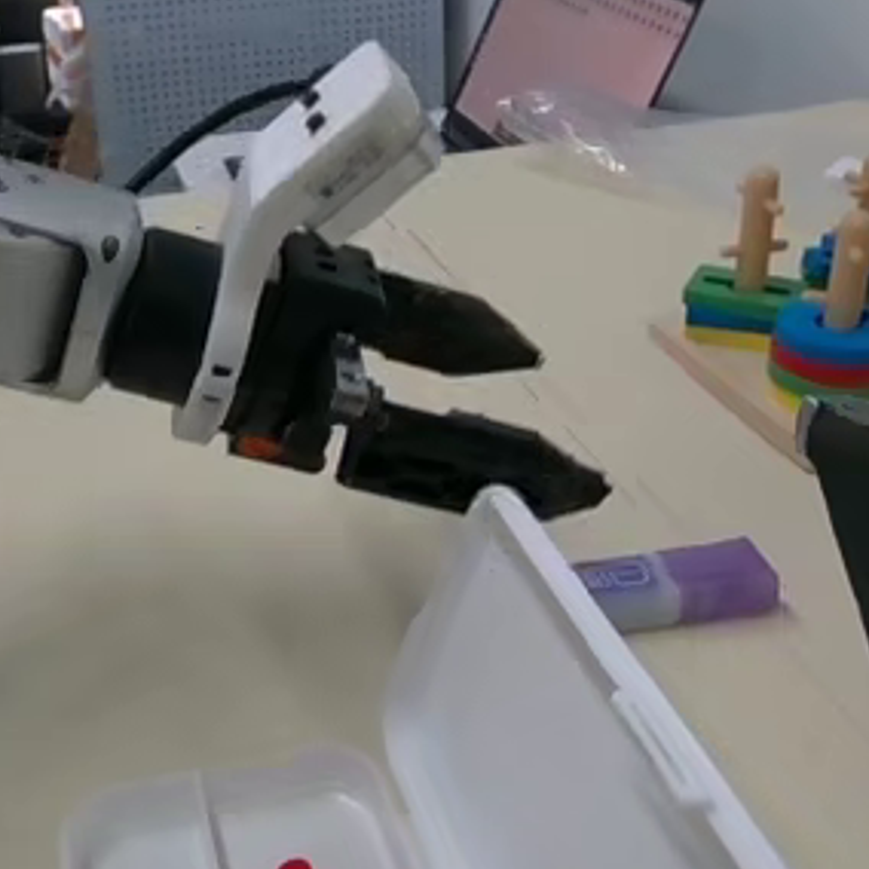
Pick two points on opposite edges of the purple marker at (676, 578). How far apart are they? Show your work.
Actual size: about 2.5 cm
Edge pixels: (672, 550), (684, 626)
Size in pixels = sqrt((684 - 672)^2 + (626 - 550)^2) = 77 px
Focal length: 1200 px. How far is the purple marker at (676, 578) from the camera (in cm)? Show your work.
Depth = focal length * actual size / size in pixels = 1200 * 2.5 / 77 = 39.0 cm
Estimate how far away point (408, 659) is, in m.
0.328
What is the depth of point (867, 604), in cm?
9.3
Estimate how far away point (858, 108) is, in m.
0.866
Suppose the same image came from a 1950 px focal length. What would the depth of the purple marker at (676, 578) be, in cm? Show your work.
Depth = focal length * actual size / size in pixels = 1950 * 2.5 / 77 = 63.3 cm
